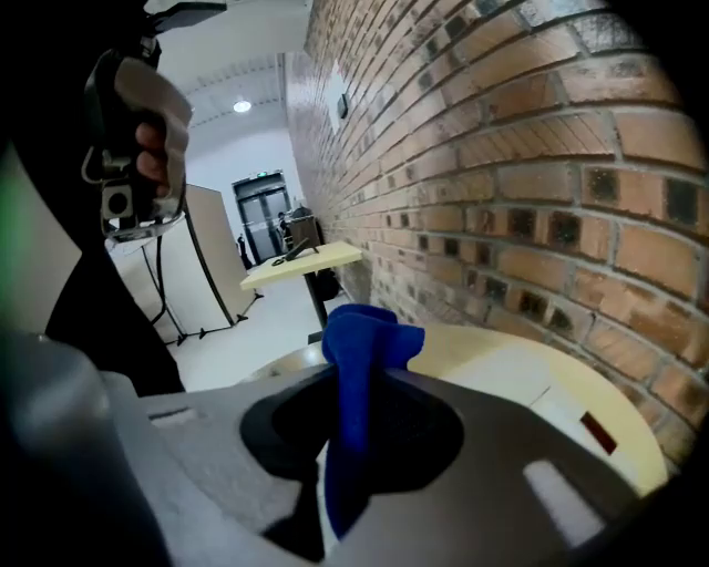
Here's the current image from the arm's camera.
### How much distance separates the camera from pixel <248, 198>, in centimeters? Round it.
About 444 centimeters.

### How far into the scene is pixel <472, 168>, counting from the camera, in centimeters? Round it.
About 22 centimeters.

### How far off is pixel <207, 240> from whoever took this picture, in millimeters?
About 1599 millimeters.

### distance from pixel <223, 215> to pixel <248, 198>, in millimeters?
About 3304 millimeters.

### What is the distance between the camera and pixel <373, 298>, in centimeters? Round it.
About 101 centimeters.

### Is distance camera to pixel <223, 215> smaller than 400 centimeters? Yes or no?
Yes.

